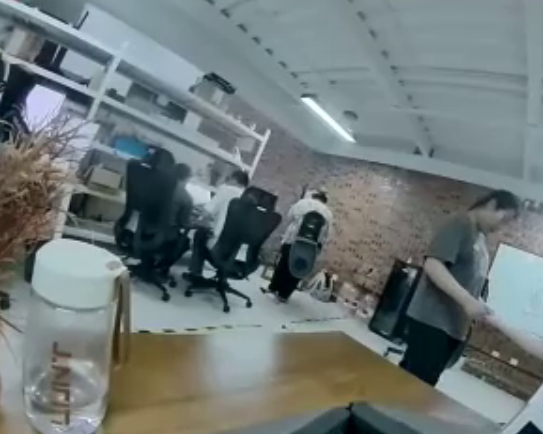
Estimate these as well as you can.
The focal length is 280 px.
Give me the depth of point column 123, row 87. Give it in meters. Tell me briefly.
Maybe 2.85 metres.
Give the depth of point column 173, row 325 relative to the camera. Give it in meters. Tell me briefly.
About 1.86 metres from the camera.
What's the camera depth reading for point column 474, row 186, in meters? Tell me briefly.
Close to 3.22 metres.
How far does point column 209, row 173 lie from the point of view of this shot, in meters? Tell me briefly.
Its depth is about 3.65 metres.
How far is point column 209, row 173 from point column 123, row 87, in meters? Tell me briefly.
Best guess: 1.36 metres.
